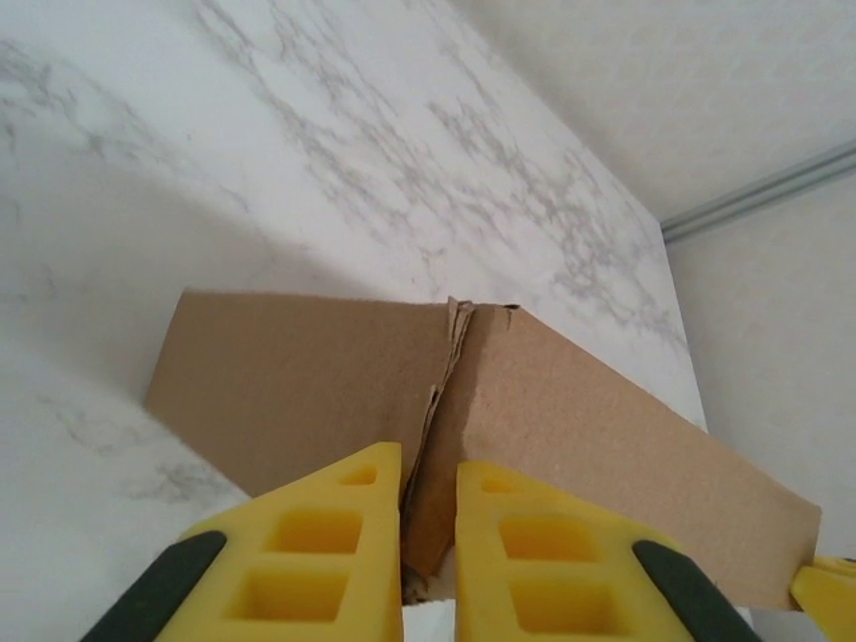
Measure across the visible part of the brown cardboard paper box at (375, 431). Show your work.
True span ≈ 22.8 cm
Edge pixels: (150, 410), (755, 468)
Span in pixels = √((755 − 150)² + (468 − 410)²) = 608 px
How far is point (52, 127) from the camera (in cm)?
21.3
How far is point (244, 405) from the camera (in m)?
0.150
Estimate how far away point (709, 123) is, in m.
0.710
